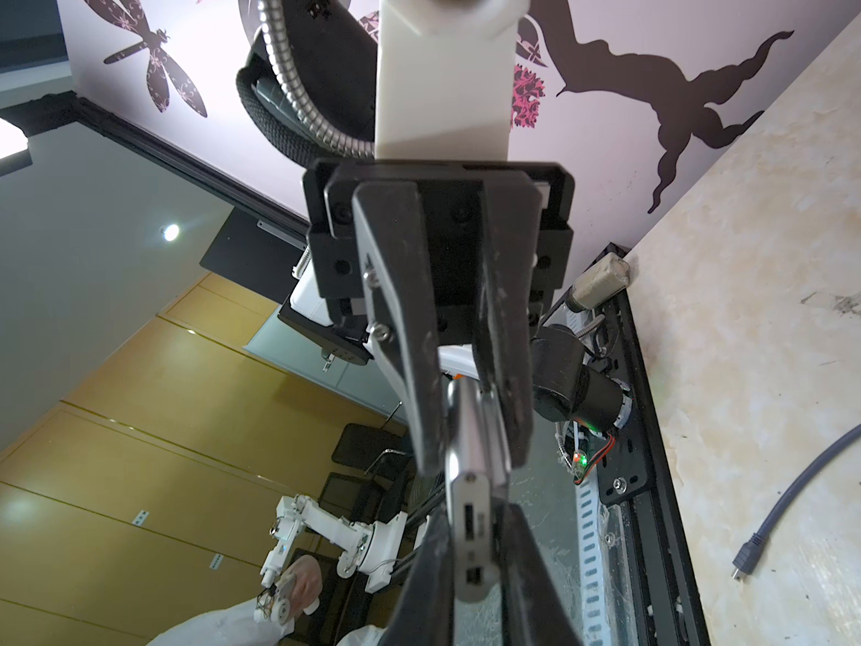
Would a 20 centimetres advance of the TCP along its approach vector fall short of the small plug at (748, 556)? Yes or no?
no
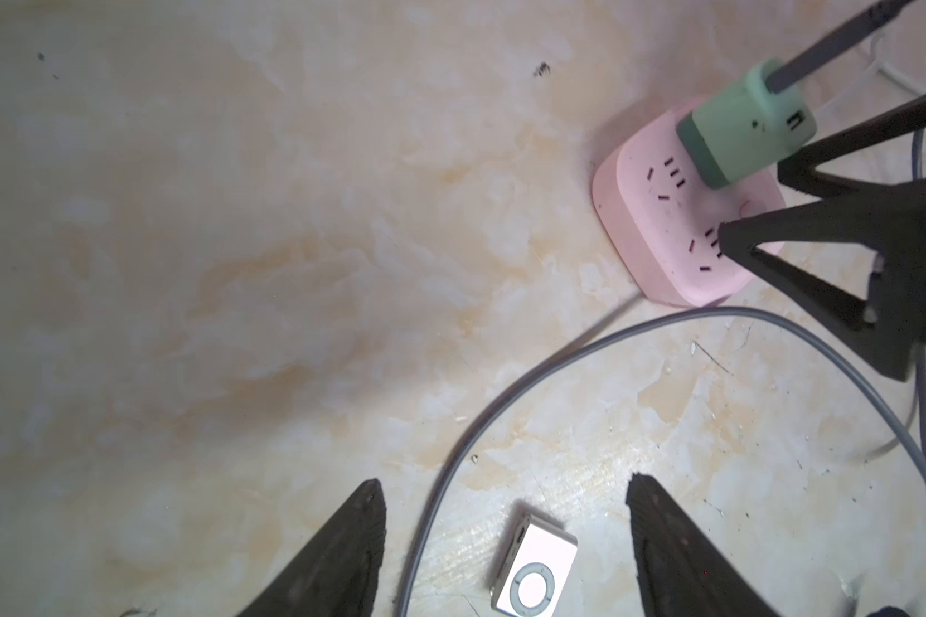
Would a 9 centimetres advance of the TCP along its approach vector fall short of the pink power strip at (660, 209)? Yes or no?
yes
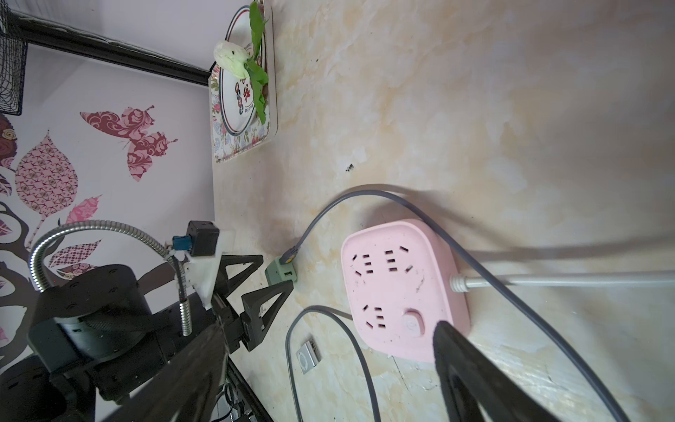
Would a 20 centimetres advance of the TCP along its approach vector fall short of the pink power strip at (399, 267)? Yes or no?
no
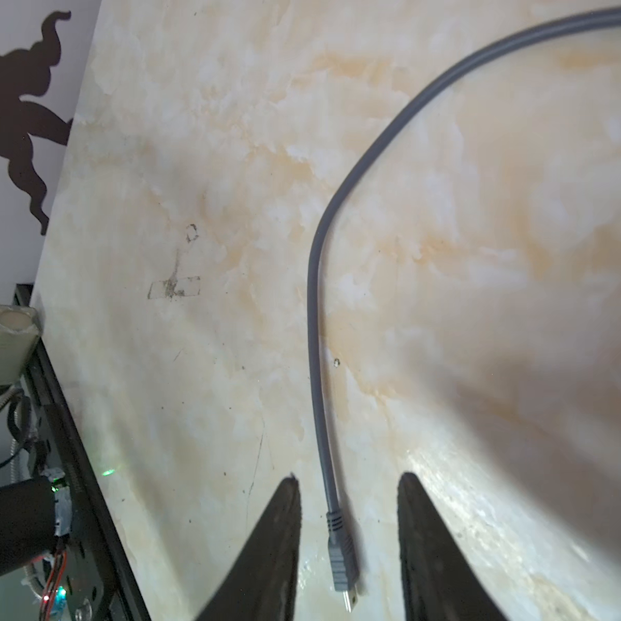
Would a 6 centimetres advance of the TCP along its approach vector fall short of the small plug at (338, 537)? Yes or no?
no
